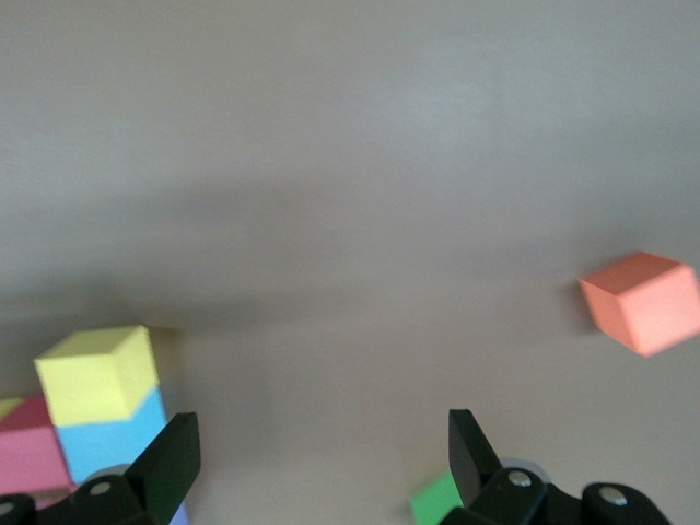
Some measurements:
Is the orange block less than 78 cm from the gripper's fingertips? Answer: yep
